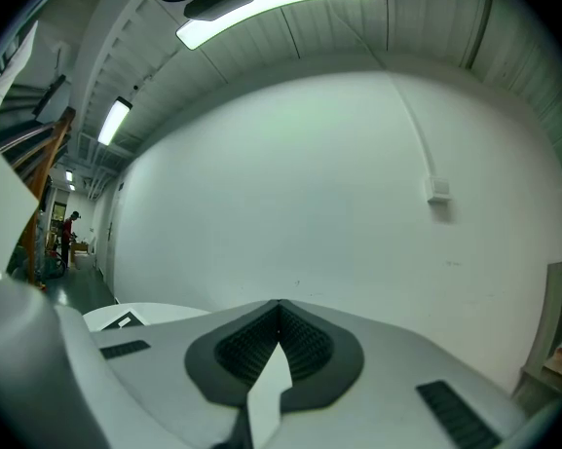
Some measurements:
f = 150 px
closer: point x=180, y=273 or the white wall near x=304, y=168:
the white wall near x=304, y=168
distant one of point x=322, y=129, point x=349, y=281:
point x=322, y=129
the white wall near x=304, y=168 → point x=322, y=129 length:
24.5 cm
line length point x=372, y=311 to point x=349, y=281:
13.9 cm
